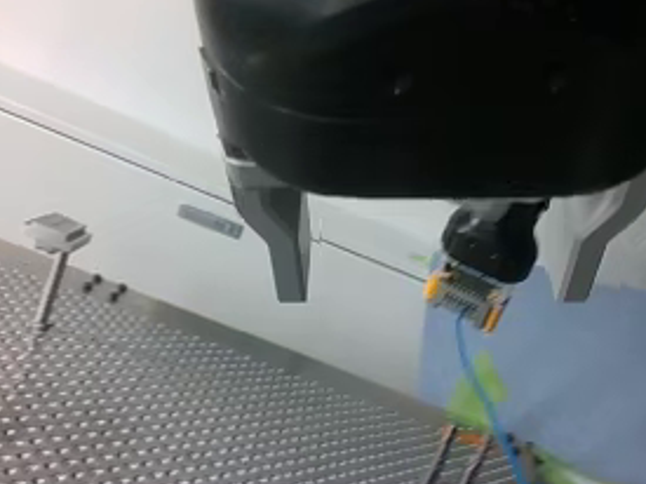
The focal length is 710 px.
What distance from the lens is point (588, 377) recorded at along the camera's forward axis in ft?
3.69

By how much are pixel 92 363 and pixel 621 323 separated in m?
0.92

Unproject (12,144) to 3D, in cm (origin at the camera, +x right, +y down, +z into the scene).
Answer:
(-53.6, -16.9, 129.2)

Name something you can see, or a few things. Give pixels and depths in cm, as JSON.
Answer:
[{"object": "clip-topped post", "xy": [55, 247], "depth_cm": 63.5}]

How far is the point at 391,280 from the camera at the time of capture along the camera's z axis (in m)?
1.29

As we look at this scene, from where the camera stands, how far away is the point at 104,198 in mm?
1302

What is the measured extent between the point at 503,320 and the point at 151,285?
2.095 feet

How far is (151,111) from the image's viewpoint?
1528 millimetres

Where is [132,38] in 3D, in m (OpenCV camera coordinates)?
(-0.383, -0.411, 1.495)

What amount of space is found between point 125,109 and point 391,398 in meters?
0.96

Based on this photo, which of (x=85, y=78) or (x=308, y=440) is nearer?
(x=308, y=440)

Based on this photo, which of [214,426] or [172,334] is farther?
[172,334]

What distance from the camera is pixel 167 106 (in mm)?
1524

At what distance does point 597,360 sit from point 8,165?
1067mm

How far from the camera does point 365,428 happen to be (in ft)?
2.45

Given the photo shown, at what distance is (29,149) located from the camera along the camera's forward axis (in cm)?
129.1

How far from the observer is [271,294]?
4.326 ft
